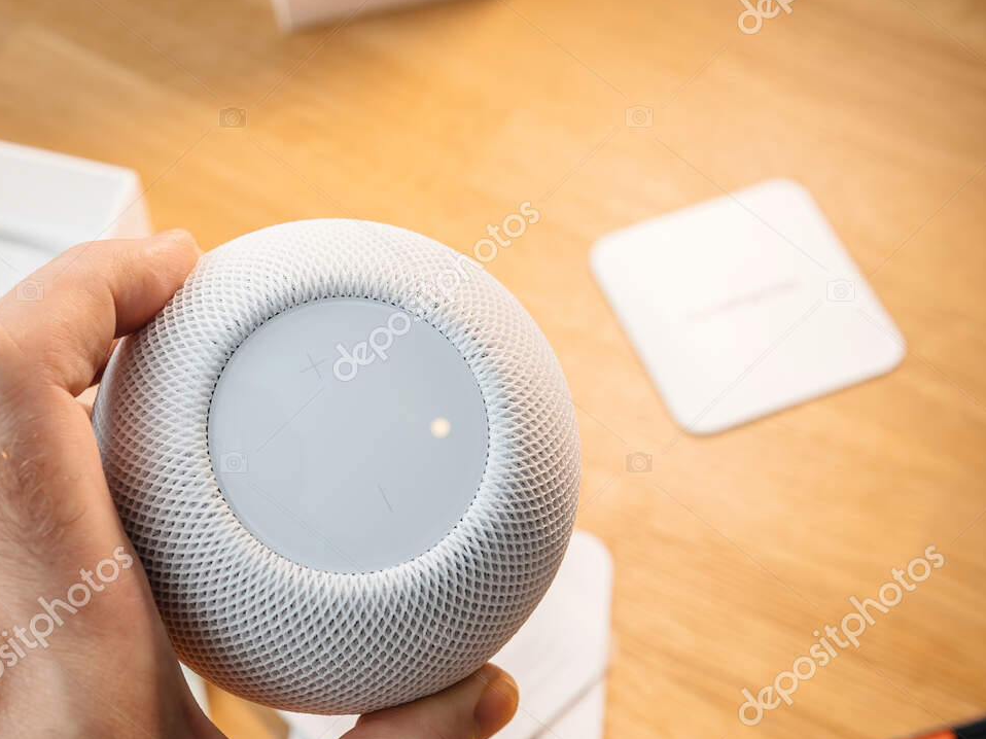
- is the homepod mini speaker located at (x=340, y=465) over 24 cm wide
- no
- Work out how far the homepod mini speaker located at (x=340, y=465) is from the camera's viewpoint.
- 29.0 cm
